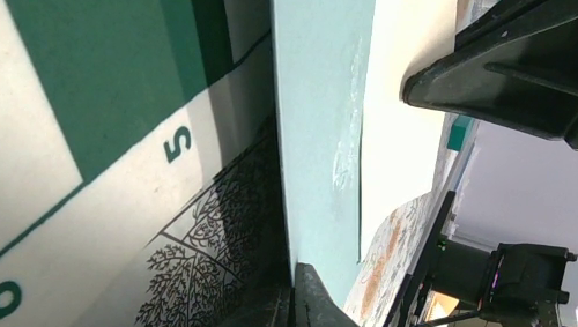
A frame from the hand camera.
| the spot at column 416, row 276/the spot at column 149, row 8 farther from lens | the spot at column 416, row 276 |
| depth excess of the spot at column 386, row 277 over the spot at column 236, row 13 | 26.7 cm |
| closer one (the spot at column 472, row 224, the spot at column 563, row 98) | the spot at column 563, row 98 |
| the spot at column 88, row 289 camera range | 7.6 cm |
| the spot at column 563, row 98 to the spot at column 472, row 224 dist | 72.8 cm |
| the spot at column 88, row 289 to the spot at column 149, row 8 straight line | 4.3 cm |
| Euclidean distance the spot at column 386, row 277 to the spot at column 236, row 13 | 30.1 cm |
